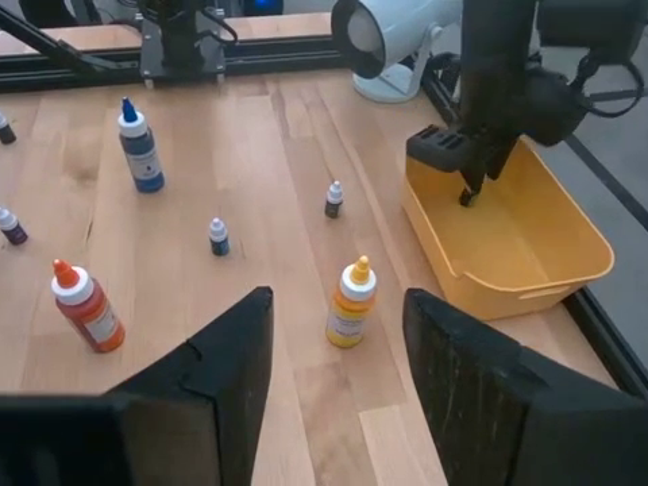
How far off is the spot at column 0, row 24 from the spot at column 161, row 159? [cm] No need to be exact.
28
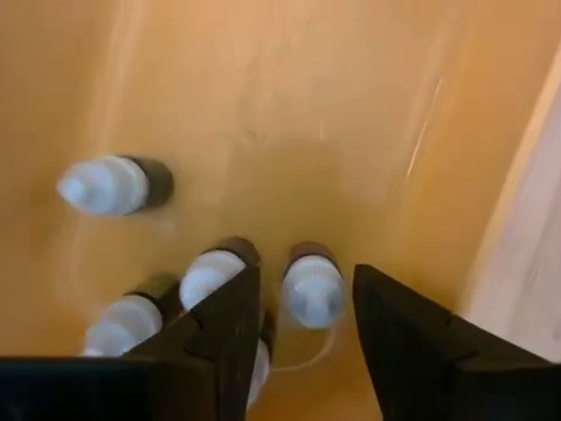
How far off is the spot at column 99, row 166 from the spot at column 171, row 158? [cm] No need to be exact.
3
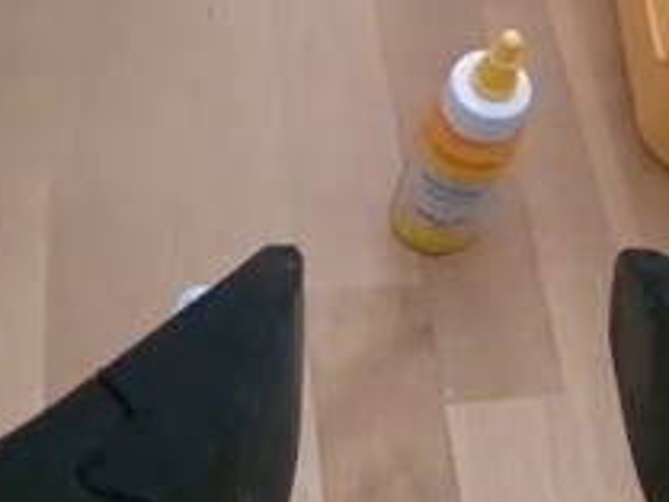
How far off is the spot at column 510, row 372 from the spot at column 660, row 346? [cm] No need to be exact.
31
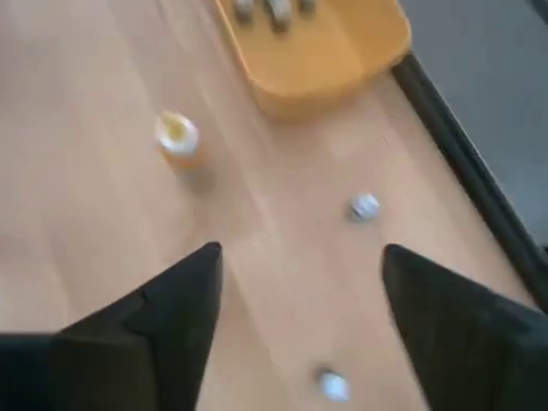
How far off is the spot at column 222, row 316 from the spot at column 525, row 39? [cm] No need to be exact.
165
